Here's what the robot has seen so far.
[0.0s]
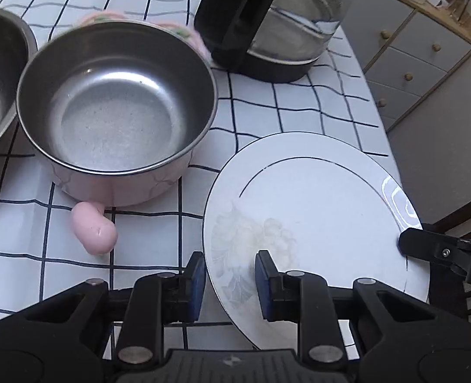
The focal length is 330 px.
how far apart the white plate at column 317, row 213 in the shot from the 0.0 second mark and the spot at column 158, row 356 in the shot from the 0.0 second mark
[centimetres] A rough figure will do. Around 16 cm.
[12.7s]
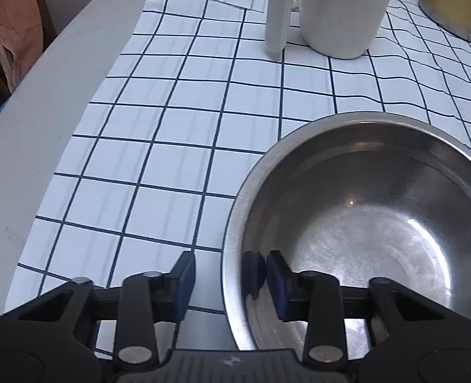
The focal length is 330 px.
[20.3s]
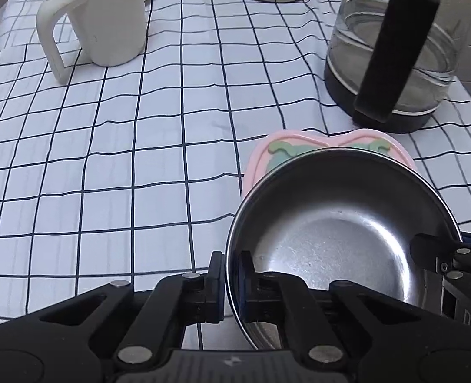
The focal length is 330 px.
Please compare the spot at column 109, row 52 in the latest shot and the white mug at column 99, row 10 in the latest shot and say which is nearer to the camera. The white mug at column 99, row 10 in the latest shot, by the look of it.
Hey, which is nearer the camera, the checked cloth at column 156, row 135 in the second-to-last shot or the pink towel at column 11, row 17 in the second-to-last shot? I'd say the checked cloth.
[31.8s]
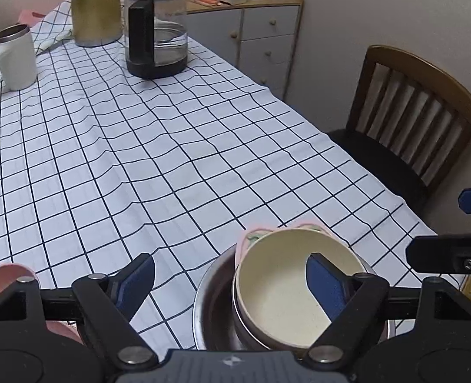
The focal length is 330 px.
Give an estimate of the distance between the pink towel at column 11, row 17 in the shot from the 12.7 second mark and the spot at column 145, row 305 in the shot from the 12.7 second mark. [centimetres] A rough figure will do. It comes to 90 cm.
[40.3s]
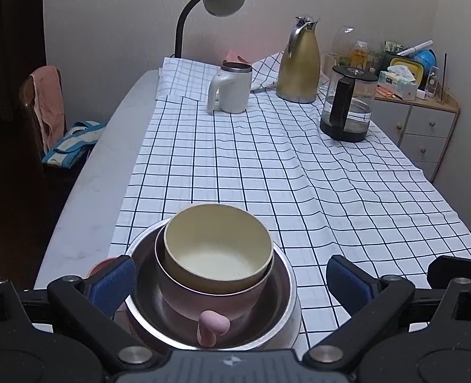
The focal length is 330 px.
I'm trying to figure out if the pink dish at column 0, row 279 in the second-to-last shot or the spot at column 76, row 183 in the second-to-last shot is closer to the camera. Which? The pink dish at column 0, row 279 in the second-to-last shot.
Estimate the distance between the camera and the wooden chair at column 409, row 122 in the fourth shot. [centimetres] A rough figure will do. It's 100 cm away.
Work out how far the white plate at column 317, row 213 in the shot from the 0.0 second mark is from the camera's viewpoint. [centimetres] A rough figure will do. That's 20 cm.
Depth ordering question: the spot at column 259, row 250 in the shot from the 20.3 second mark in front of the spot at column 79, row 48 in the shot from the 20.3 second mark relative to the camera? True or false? True.
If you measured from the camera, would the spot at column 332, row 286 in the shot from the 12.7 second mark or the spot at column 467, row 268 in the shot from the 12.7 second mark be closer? The spot at column 332, row 286 in the shot from the 12.7 second mark is the nearer one.
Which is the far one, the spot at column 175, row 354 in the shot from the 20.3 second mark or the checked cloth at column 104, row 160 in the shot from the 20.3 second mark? Looks like the checked cloth at column 104, row 160 in the shot from the 20.3 second mark.
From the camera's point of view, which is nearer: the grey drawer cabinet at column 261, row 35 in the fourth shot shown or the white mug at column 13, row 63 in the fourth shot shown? Pretty sure it's the white mug.
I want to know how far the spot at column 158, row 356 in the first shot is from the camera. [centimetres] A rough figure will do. Around 6 cm.
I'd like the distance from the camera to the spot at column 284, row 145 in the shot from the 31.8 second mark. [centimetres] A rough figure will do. It's about 52 cm away.
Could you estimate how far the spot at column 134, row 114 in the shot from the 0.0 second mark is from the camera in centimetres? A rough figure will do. The camera is 22 cm from the spot at column 134, row 114 in the shot from the 0.0 second mark.
